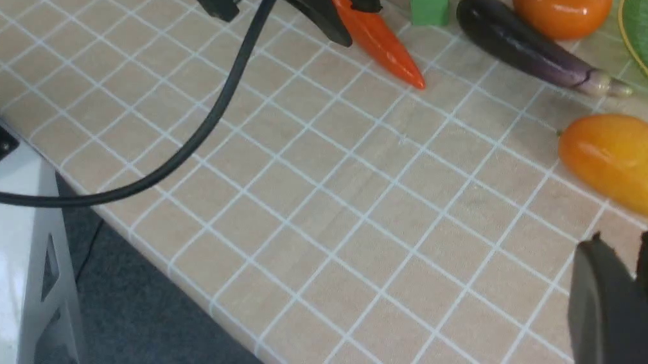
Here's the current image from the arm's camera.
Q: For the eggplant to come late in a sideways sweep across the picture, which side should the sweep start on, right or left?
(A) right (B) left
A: B
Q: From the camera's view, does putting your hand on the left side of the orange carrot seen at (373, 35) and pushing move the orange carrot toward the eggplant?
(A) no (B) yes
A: B
